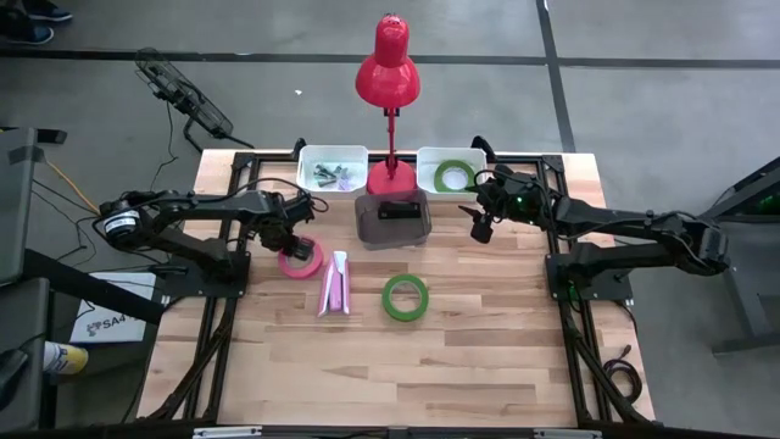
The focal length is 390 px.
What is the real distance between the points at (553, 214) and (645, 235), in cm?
16.5
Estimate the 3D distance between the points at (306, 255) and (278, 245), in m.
0.075
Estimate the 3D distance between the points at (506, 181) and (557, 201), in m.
0.142
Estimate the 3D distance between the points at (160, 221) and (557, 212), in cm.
76.0
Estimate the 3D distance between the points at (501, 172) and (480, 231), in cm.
14.7
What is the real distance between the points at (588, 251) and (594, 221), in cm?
15.9
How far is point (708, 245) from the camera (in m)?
0.687
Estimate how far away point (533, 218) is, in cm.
83.4
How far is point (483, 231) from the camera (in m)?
0.892
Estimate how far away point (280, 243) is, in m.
0.970
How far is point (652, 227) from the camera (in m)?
0.702
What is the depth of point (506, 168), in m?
0.912
